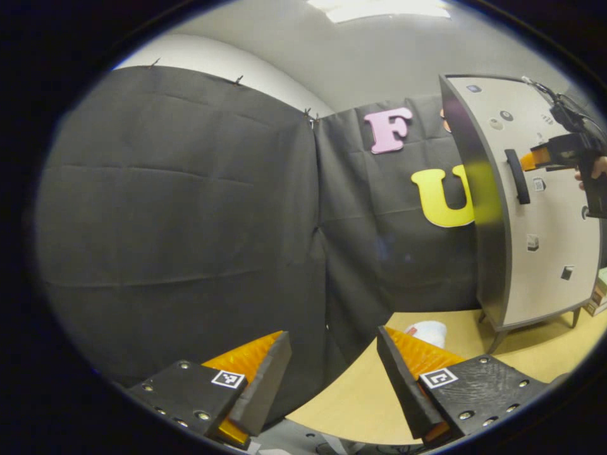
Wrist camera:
Prompt: Depth check: which is nearer the camera, the surface at (385, 274) or the surface at (481, 289)?
a) the surface at (385, 274) b) the surface at (481, 289)
Response: b) the surface at (481, 289)

Prompt: Depth check: which is nearer the camera, the surface at (473, 195) or the surface at (321, 301)?
a) the surface at (473, 195) b) the surface at (321, 301)
Response: a) the surface at (473, 195)

Prompt: Depth check: which is nearer the camera, the surface at (488, 237) or the surface at (377, 151)?
a) the surface at (488, 237) b) the surface at (377, 151)
Response: a) the surface at (488, 237)

